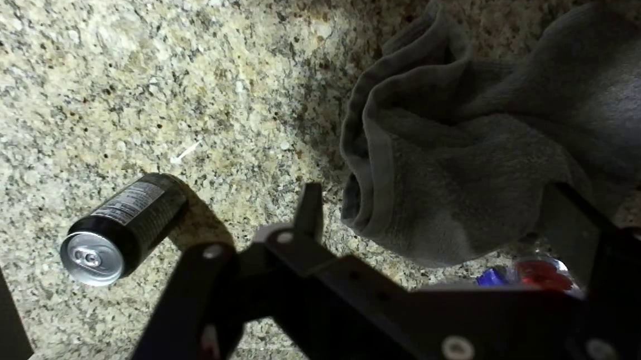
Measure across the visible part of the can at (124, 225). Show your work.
Real size: about 6.4 cm
Endpoints: (106, 200), (146, 257)
Size in pixels = sqrt((146 - 106)^2 + (257 - 200)^2) = 70 px
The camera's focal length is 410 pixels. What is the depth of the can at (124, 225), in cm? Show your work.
Distance from the camera = focal length * real size / size in pixels = 410 * 6.4 / 70 = 37.5 cm
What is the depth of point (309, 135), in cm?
42.9
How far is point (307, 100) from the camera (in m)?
0.416
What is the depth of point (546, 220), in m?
0.158
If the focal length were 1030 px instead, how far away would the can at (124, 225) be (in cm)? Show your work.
Distance from the camera = focal length * real size / size in pixels = 1030 * 6.4 / 70 = 94.2 cm
